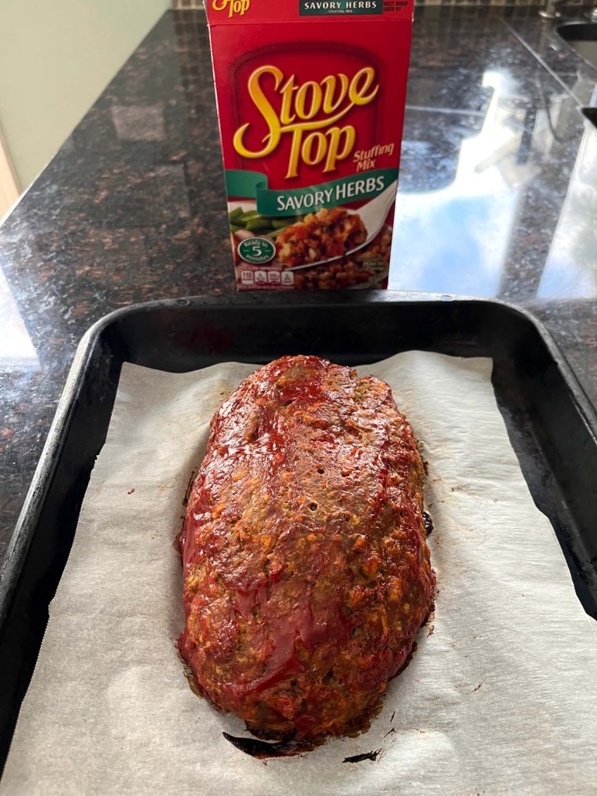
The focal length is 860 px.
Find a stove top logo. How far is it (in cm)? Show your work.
Pixel: (306, 116)
Edges: (234, 134), (374, 99)
Size in the image = sqrt((374 - 234)**2 + (134 - 99)**2) = 144 px
Actual size ~ 9.7 cm
Distance from the camera = focal length * actual size / size in the image = 860 * 9.7 / 144 = 57.9 cm
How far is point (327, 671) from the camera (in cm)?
45.5
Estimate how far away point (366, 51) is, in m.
0.554
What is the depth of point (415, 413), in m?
0.610
